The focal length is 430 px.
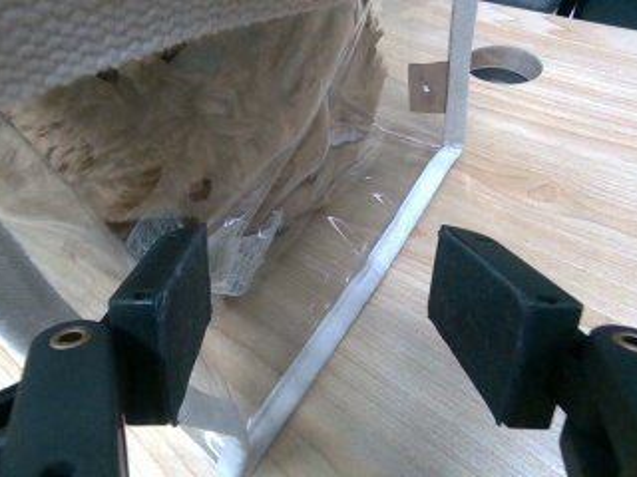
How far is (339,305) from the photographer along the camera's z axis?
0.191 m

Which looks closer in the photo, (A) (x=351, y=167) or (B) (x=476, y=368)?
(B) (x=476, y=368)

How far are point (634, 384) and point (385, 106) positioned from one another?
0.242 metres

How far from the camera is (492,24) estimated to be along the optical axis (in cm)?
34.4

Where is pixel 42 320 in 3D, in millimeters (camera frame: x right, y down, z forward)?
(-45, 13, 66)

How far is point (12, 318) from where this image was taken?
0.061 metres

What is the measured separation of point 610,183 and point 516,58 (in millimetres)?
130

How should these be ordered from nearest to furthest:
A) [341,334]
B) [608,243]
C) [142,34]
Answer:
[142,34] → [341,334] → [608,243]

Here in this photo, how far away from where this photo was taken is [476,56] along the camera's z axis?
1.053ft

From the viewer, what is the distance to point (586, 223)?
21.8cm

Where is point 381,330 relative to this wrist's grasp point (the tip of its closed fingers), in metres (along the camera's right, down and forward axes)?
(0.028, 0.032, 0.072)

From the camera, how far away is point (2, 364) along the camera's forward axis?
0.579 feet

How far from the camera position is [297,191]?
20.1 centimetres

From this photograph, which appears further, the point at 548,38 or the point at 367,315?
the point at 548,38

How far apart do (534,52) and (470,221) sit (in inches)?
6.74

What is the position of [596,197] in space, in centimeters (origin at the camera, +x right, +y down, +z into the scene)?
(13.7, -2.0, 22.8)

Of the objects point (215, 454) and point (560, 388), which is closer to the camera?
point (560, 388)

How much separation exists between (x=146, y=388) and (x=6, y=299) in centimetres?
2.5

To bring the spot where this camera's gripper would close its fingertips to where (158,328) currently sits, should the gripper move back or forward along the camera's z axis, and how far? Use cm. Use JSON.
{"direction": "back", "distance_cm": 4.7}

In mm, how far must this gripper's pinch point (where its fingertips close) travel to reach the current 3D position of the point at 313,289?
87

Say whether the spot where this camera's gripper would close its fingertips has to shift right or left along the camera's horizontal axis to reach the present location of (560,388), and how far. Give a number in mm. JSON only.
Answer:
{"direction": "right", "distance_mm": 41}

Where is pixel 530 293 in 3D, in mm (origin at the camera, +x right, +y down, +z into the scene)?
(34, 9, 74)

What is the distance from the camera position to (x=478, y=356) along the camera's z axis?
0.086 metres

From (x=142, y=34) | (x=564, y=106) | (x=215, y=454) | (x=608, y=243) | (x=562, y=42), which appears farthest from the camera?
(x=562, y=42)

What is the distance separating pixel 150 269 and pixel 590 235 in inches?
8.20

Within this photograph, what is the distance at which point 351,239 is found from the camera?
0.215m

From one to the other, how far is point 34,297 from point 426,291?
0.161m
